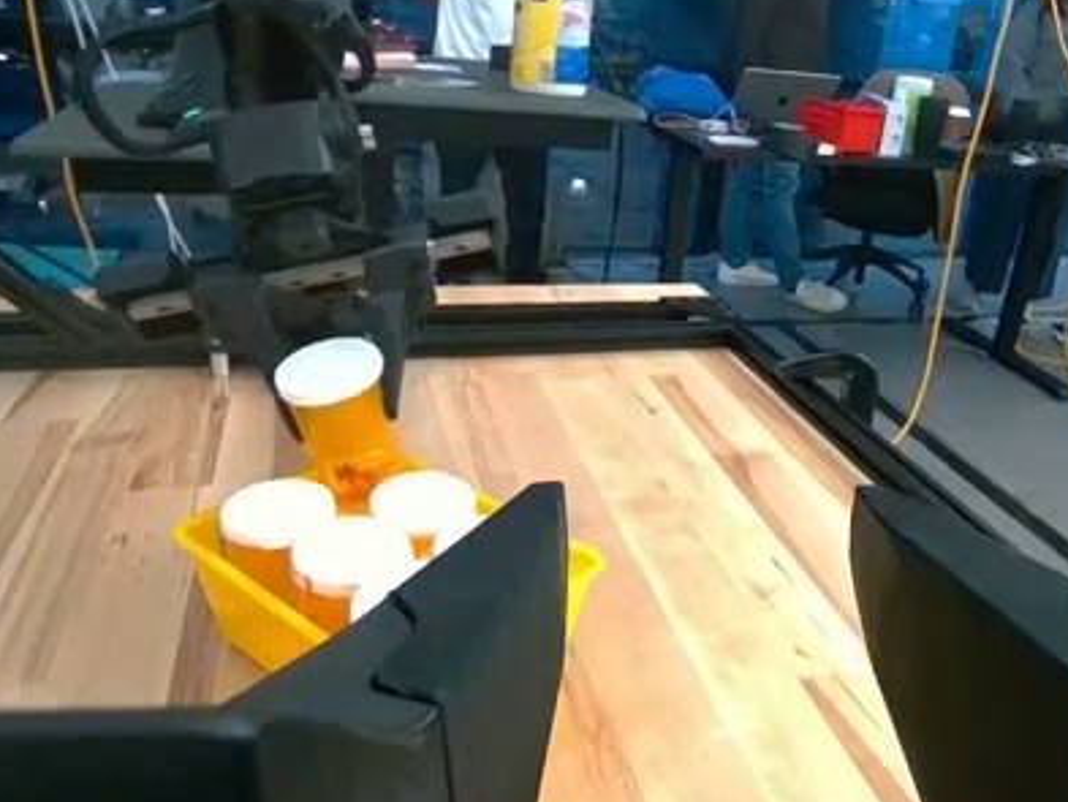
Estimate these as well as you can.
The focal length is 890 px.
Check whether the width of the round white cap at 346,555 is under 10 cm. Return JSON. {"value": true}
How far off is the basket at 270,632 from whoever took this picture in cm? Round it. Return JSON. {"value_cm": 35}
